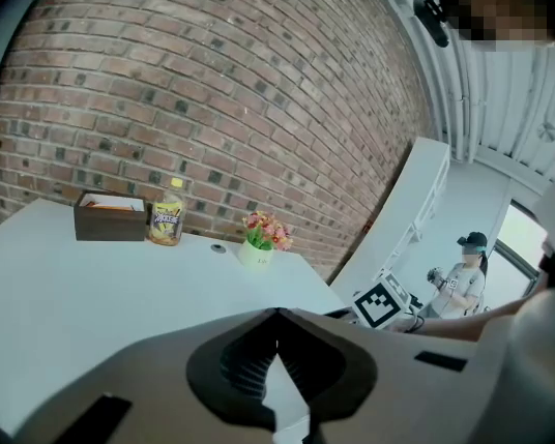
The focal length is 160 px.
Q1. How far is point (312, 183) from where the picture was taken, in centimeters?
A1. approximately 75.1 cm

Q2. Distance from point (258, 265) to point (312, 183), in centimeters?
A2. approximately 46.8 cm

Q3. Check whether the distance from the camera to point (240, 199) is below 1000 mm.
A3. yep

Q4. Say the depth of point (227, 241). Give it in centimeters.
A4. approximately 64.2 cm

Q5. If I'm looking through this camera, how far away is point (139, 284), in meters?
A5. approximately 0.267 m

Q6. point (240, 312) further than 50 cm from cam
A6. nope

